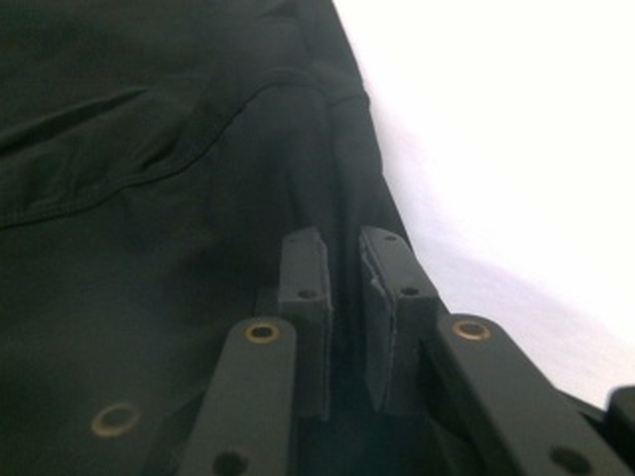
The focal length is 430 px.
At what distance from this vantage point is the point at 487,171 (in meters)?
0.156

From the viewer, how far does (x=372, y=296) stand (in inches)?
3.42

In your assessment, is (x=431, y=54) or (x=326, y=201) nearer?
(x=326, y=201)

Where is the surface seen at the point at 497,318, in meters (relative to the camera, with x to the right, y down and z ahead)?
(0.054, 0.024, 0.131)

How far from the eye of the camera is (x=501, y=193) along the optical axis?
0.151m

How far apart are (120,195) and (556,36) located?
0.624 ft

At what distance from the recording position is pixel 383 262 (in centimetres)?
8.7

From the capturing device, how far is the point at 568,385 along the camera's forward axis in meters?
0.121

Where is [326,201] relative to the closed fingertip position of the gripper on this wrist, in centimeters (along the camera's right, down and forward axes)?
(-0.2, -1.7, 0.9)

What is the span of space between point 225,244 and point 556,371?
0.103 metres

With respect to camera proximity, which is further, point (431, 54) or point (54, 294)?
point (431, 54)

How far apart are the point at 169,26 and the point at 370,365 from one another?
17.3cm

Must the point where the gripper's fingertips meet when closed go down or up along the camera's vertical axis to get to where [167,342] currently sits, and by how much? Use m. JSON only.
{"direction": "down", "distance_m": 0.023}

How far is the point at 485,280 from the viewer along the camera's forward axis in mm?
137

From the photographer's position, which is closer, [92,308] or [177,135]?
[92,308]

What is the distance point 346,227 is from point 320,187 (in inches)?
0.59

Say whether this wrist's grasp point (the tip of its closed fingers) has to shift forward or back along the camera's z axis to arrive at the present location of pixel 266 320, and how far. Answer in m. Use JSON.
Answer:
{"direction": "back", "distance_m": 0.040}

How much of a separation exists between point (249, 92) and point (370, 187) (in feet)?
0.222

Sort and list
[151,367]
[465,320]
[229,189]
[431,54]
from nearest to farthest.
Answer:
[465,320] → [151,367] → [229,189] → [431,54]

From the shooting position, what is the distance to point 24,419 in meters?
0.112

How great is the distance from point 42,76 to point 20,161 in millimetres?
46

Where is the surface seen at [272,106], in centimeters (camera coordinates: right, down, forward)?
(-1.6, -4.6, 14.9)

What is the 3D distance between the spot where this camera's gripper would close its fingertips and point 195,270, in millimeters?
48

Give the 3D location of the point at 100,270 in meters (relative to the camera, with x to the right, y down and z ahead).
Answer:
(-0.073, 0.011, 0.142)

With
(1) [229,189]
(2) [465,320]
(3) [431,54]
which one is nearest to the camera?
(2) [465,320]

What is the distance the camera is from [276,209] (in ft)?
0.428

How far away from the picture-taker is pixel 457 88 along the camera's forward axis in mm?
176
